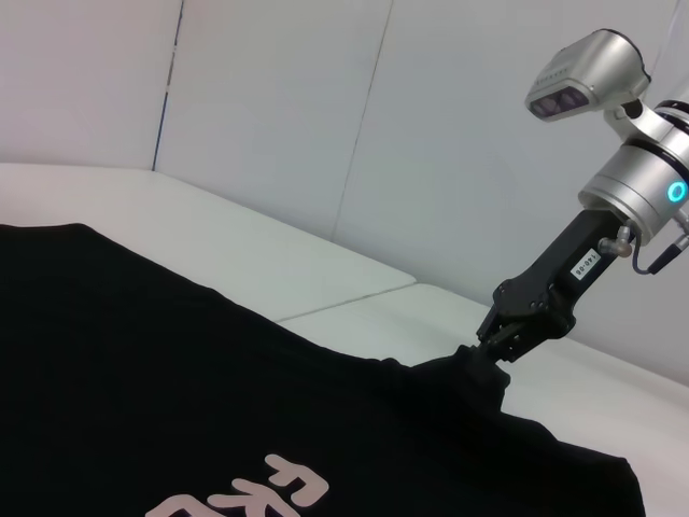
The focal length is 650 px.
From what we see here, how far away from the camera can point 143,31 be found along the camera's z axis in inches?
40.21

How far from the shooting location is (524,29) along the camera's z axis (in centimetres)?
83.3

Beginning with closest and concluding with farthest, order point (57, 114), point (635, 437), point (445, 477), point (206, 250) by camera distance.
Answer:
point (445, 477) < point (635, 437) < point (206, 250) < point (57, 114)

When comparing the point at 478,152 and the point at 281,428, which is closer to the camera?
the point at 281,428

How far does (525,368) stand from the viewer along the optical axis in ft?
2.281

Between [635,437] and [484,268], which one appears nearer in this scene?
[635,437]

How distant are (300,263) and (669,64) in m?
0.496

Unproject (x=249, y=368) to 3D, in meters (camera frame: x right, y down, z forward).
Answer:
(-0.070, 0.085, 0.521)

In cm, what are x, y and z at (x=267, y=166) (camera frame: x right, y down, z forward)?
(-11.0, -15.2, 103.6)

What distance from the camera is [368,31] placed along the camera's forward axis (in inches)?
36.50

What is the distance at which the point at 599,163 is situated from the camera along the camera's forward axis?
2.653ft

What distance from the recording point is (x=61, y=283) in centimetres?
58.2

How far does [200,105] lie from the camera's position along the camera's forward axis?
107.2cm

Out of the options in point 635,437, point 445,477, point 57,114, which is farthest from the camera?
point 57,114

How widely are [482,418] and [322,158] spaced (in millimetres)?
585

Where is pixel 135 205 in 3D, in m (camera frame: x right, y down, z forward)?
(-0.275, -0.078, 0.896)

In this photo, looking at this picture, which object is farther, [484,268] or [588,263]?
[484,268]

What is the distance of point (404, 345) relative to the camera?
26.35 inches

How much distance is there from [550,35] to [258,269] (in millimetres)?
462

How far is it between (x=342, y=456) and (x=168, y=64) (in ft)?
2.726

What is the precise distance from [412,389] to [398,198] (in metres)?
0.460

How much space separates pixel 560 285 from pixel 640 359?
0.395 metres

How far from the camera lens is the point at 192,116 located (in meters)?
1.083
